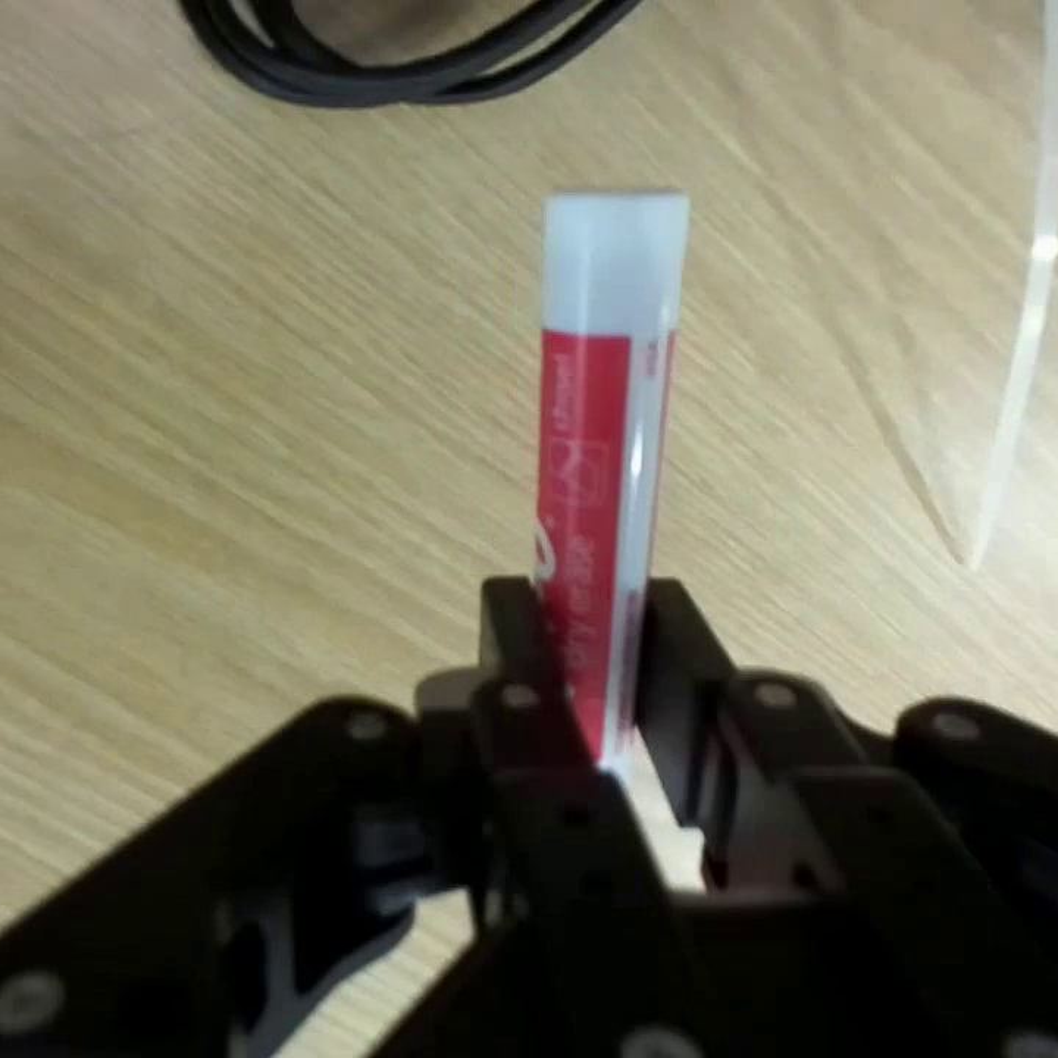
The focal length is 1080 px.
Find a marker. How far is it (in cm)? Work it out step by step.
Pixel: (606, 396)
Opposite edges: (538, 467), (656, 478)
Apparent span = √((656 - 538)² + (478 - 467)²) = 119 px
Physical span ≈ 1.6 cm
Depth = focal length · physical span / apparent span = 1080 · 1.6 / 119 = 14.5 cm
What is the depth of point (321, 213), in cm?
23.8
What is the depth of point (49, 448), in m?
0.242
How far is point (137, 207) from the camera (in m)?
0.229
